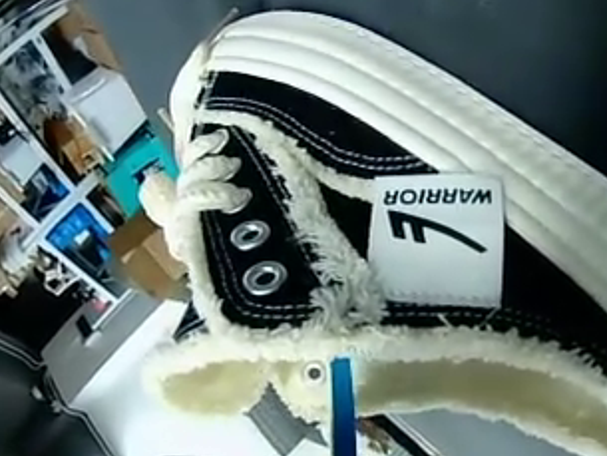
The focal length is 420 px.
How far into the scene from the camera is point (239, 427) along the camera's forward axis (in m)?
2.842

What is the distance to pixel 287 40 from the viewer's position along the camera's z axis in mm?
145

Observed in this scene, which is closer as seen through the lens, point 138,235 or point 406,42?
point 406,42

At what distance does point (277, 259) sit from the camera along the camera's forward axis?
0.109 m

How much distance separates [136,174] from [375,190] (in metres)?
1.571

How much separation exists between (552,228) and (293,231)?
0.069 m

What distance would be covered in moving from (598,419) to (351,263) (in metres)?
0.096

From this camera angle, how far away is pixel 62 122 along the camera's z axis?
2210 millimetres

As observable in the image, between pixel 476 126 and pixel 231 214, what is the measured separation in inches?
3.03

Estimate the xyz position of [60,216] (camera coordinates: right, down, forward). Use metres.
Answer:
(-1.576, -0.140, 2.401)

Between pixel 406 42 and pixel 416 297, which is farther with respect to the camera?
pixel 406 42

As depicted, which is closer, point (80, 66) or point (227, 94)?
point (227, 94)

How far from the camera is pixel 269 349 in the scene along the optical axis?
0.301 feet

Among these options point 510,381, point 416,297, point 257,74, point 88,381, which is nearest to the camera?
point 416,297

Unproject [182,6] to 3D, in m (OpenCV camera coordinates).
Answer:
(-0.078, -0.143, 0.232)

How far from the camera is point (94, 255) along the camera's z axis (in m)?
2.866

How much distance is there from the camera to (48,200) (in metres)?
2.355

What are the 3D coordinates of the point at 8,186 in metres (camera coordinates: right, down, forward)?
(-1.677, -0.318, 1.958)

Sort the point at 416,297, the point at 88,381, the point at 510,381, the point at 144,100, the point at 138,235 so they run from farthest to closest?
the point at 88,381 > the point at 138,235 > the point at 144,100 > the point at 510,381 > the point at 416,297

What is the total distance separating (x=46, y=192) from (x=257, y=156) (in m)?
2.732

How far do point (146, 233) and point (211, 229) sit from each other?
1867 mm

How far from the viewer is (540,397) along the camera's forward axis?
0.116m

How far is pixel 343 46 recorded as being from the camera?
135mm
